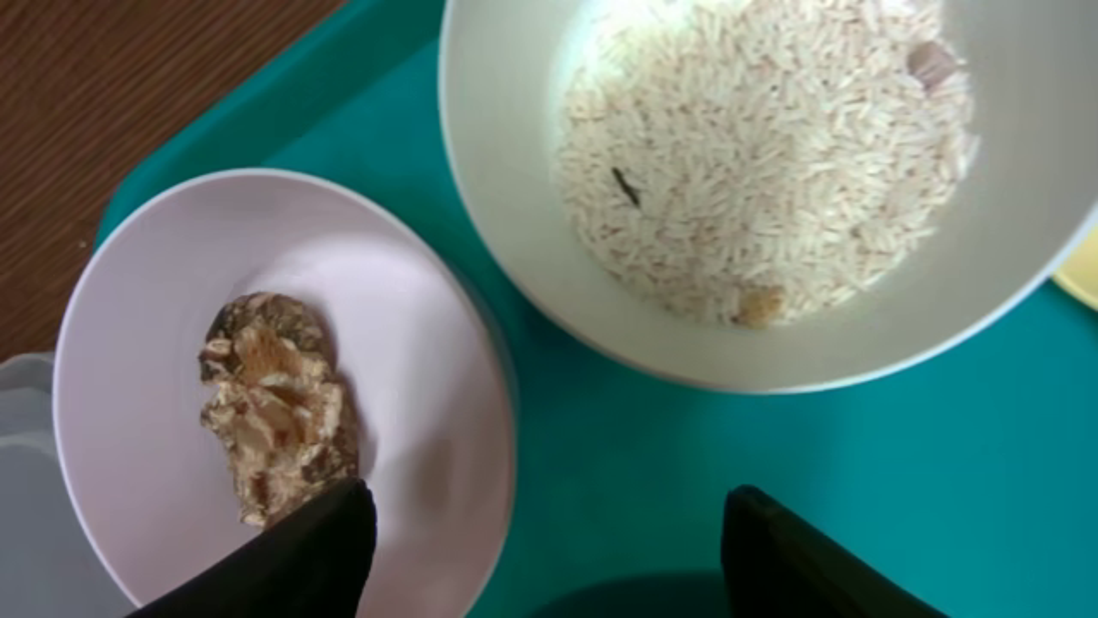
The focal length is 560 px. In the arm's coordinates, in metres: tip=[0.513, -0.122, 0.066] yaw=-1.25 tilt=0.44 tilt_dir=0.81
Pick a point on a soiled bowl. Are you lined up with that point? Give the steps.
Soiled bowl: at (1016, 220)
Going straight down, the gripper lands at: (596, 413)
Error right in the image ≈ 0.082 m
Error up in the image ≈ 0.051 m
Image right, in the arm's axes = (cos(yaw), sin(yaw)) = (cos(-1.25), sin(-1.25)) = (0.315, -0.949)
Image up, in the arm's axes = (-sin(yaw), cos(yaw)) = (0.949, 0.315)
Move = error right × image right + error up × image up = 0.082 × (0.315, -0.949) + 0.051 × (0.949, 0.315) = (0.074, -0.062) m
New position = tip + move = (0.513, -0.122) + (0.074, -0.062) = (0.587, -0.184) m
Length of the move = √(0.074² + (-0.062)²) = 0.097 m
Lined up (within 0.02 m)? 0.097 ≥ 0.02, so no
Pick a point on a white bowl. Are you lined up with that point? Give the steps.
White bowl: at (146, 447)
Going straight down, the gripper lands at: (596, 413)
Error right in the image ≈ -0.119 m
Error up in the image ≈ -0.009 m
Image right, in the arm's axes = (cos(yaw), sin(yaw)) = (cos(-1.25), sin(-1.25)) = (0.315, -0.949)
Image up, in the arm's axes = (-sin(yaw), cos(yaw)) = (0.949, 0.315)
Move = error right × image right + error up × image up = -0.119 × (0.315, -0.949) + (-0.009) × (0.949, 0.315) = (-0.046, 0.110) m
New position = tip + move = (0.513, -0.122) + (-0.046, 0.110) = (0.467, -0.012) m
Length of the move = √((-0.046)² + 0.110²) = 0.119 m
Lined up (within 0.02 m)? 0.119 ≥ 0.02, so no
